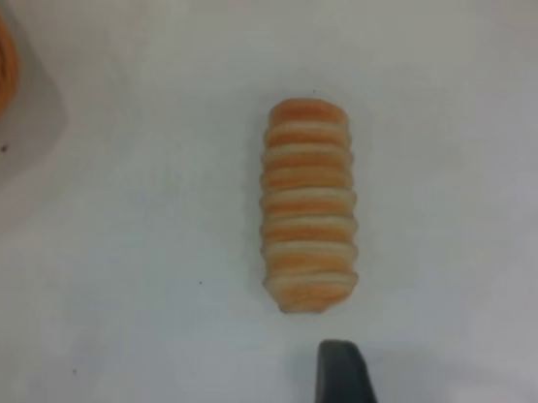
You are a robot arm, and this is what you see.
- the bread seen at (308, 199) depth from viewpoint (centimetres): 37.5
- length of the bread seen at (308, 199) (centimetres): 14.1
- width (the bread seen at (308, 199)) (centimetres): 6.0
